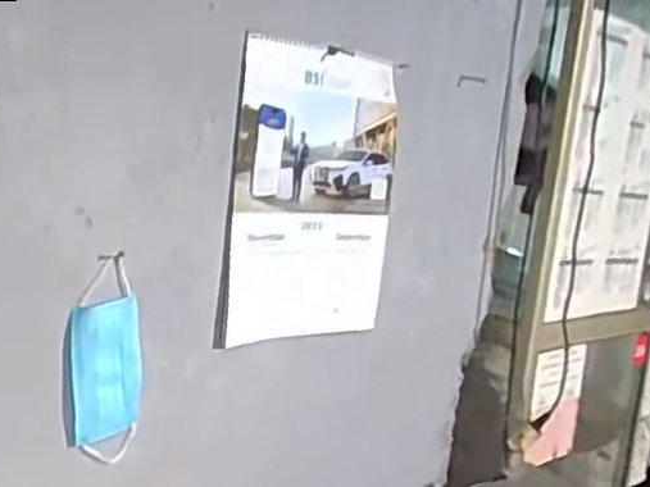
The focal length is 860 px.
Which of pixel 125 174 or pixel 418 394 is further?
pixel 418 394

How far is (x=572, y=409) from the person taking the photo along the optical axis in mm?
1787

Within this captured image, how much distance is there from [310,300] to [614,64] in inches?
34.76

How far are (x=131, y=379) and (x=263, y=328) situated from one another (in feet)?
0.724

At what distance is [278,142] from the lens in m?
1.195

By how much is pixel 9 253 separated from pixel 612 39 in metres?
1.296

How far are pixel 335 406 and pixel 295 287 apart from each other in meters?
0.390

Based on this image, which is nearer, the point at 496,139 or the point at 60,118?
the point at 60,118

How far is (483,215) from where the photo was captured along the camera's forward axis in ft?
5.354

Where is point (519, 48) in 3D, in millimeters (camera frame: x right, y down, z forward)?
(355, -357, 1572)

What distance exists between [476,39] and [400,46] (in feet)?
0.561

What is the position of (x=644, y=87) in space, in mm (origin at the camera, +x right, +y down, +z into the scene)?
(680, -332, 1841)

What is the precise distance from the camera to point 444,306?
161.6 cm

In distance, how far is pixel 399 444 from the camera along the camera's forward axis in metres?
1.649

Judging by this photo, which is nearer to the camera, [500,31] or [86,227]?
[86,227]

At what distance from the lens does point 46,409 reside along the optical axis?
3.310 ft

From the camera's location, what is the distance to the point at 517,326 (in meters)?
1.670

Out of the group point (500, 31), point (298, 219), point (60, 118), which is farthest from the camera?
point (500, 31)

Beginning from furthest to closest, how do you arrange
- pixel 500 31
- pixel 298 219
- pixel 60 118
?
pixel 500 31 → pixel 298 219 → pixel 60 118

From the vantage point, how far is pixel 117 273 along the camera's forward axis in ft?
3.406

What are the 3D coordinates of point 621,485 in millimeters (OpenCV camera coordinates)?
(786, 641, 2292)

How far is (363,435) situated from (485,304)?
34.6 cm

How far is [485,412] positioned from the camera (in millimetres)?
1680
